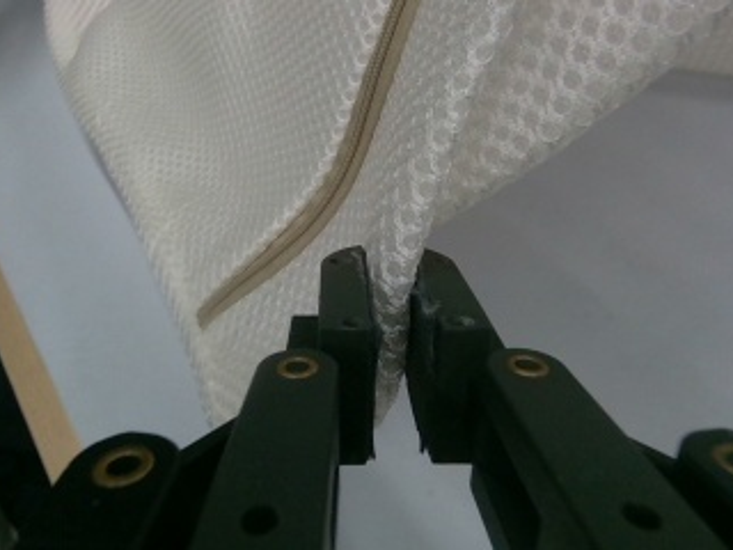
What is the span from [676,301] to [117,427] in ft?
0.71

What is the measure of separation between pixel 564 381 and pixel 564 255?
136 mm

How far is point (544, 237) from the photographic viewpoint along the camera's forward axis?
20.0cm

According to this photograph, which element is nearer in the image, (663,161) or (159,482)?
(159,482)

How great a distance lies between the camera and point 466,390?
7.9cm

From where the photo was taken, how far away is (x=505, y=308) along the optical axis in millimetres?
189

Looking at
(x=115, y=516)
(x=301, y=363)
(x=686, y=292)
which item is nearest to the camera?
(x=115, y=516)

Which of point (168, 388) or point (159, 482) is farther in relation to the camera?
point (168, 388)

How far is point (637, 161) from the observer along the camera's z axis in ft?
0.68

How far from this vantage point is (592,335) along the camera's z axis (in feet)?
0.58

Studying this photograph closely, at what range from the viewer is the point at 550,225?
7.92 inches

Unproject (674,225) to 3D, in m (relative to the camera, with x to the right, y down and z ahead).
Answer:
(0.117, -0.019, 0.191)

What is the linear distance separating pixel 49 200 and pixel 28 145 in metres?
0.06

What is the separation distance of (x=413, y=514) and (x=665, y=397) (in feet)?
0.30

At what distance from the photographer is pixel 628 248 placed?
190 millimetres

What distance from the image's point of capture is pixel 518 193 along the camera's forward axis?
21.1cm

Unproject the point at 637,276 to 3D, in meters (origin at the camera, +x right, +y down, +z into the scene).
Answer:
(0.100, 0.000, 0.185)

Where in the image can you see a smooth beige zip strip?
(328, 207)
